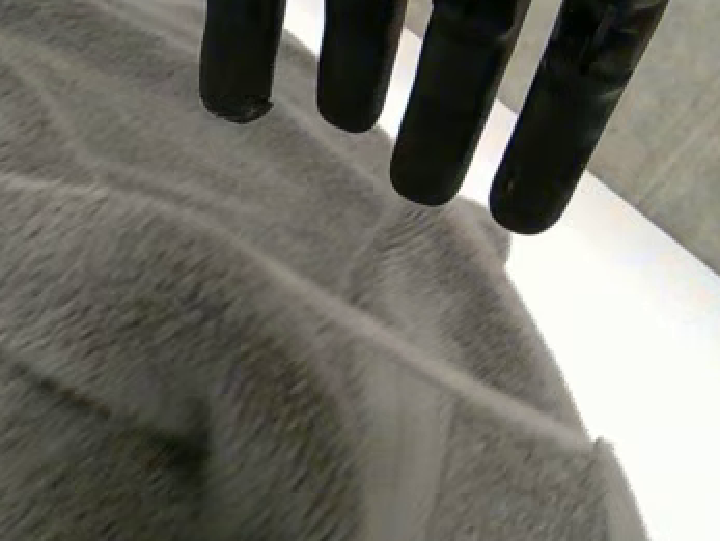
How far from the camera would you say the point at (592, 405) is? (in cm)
37.3
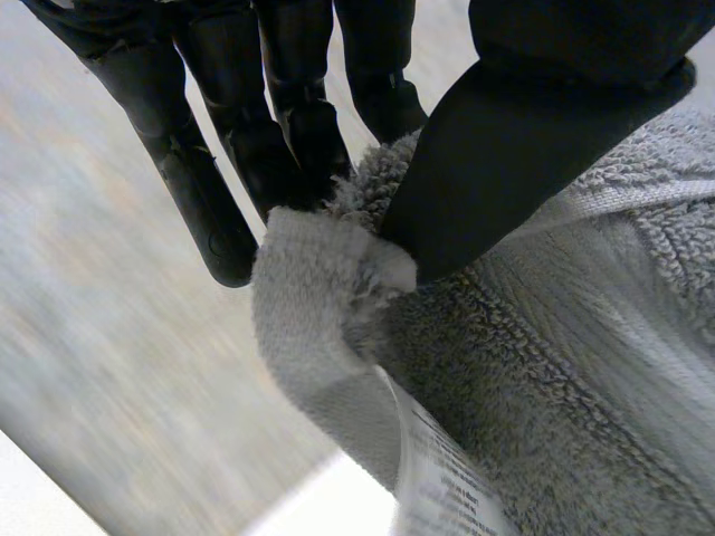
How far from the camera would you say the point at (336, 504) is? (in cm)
51.3
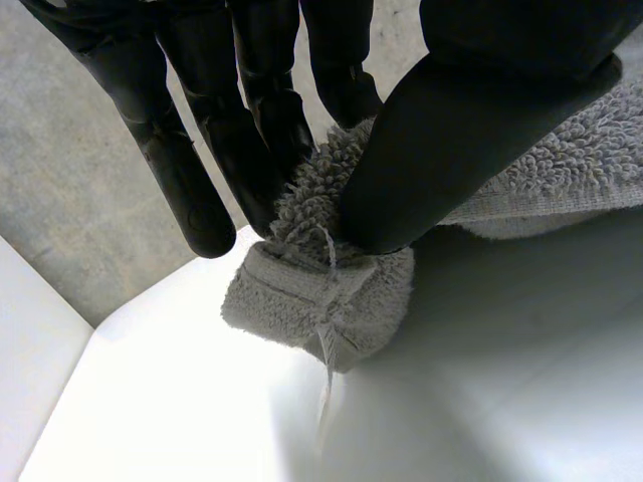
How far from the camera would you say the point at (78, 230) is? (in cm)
60.7
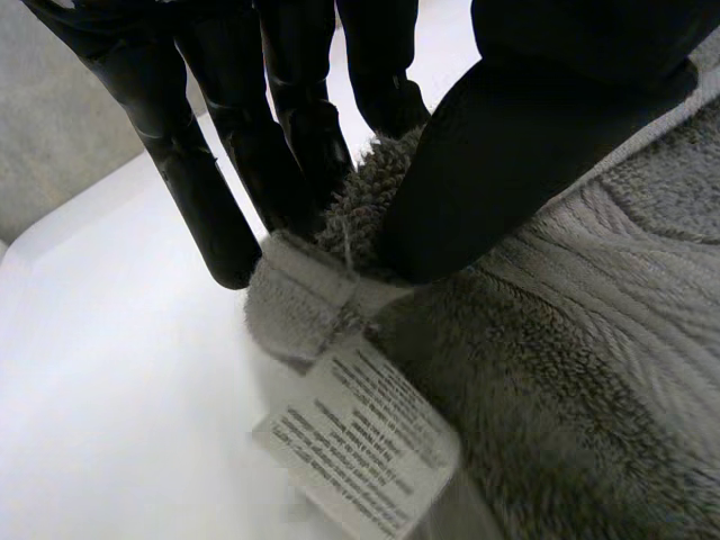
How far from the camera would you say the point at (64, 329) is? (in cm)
32.6
